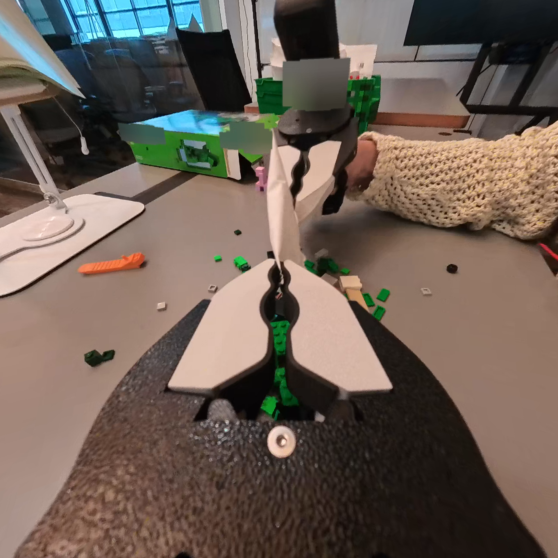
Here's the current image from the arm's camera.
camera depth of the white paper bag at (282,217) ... 14 centimetres
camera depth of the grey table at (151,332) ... 22 centimetres
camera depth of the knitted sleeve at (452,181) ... 29 centimetres
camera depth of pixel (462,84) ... 296 centimetres
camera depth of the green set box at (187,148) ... 47 centimetres
